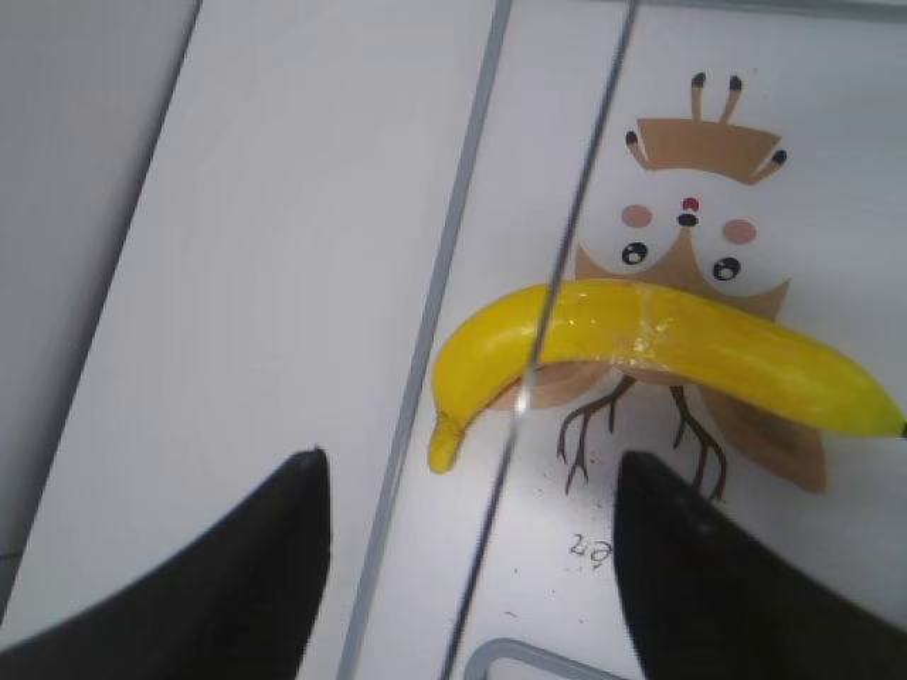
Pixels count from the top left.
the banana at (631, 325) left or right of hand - Right.
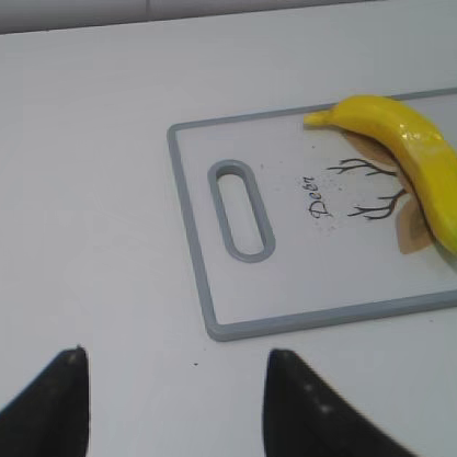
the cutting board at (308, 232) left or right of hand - Right.
